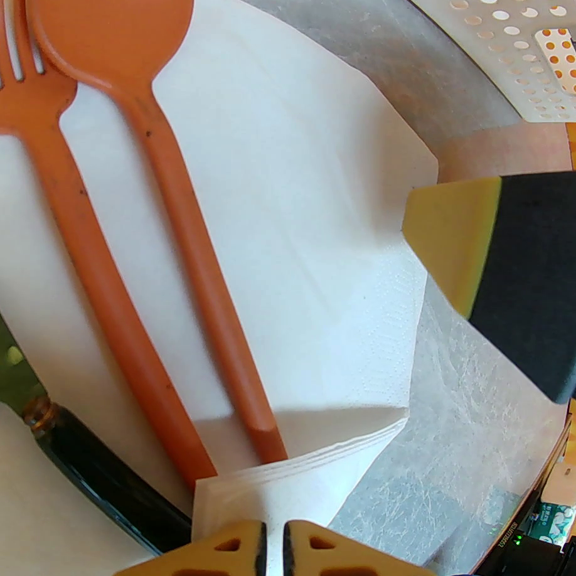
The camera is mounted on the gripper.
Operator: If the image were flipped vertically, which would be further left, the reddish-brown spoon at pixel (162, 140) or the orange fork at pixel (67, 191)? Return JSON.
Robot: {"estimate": "the orange fork"}
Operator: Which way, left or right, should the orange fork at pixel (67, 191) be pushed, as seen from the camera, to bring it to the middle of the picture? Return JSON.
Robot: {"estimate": "right"}
